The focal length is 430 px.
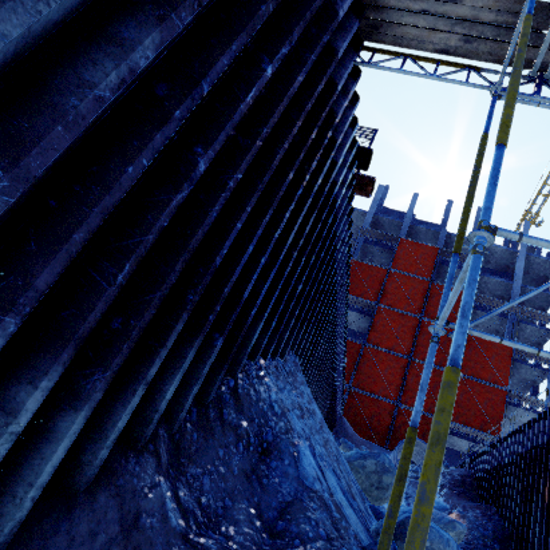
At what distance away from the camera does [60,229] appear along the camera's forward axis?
248 centimetres

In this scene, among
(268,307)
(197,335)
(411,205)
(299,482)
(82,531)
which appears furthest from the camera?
(411,205)

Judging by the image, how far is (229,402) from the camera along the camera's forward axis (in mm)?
5281

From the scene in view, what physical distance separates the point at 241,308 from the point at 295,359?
11.5 ft

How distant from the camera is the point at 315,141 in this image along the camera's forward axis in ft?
20.4

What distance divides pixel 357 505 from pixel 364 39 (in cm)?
724

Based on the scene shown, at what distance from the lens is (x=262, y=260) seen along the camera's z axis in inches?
211

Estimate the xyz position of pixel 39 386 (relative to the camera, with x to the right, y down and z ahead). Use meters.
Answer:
(-1.31, 0.63, 2.60)

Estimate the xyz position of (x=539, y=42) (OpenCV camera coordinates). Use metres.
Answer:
(3.72, -3.26, 5.62)

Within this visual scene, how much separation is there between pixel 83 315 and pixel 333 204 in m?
6.12

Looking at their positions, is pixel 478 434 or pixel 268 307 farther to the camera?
pixel 478 434

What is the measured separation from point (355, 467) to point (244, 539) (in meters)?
5.93

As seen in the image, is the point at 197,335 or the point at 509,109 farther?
the point at 197,335

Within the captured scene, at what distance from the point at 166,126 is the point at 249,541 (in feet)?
11.7

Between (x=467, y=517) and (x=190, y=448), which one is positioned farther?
(x=467, y=517)

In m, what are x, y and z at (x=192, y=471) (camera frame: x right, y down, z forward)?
(-0.78, 1.91, 4.27)

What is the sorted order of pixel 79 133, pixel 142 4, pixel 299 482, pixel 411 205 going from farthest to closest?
pixel 411 205
pixel 299 482
pixel 142 4
pixel 79 133

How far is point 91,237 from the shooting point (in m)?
2.84

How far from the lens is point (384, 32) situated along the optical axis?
6482 millimetres

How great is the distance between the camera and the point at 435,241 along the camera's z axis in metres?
44.9

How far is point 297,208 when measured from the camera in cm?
627

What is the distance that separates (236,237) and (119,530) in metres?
2.80

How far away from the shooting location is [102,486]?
3.37 m
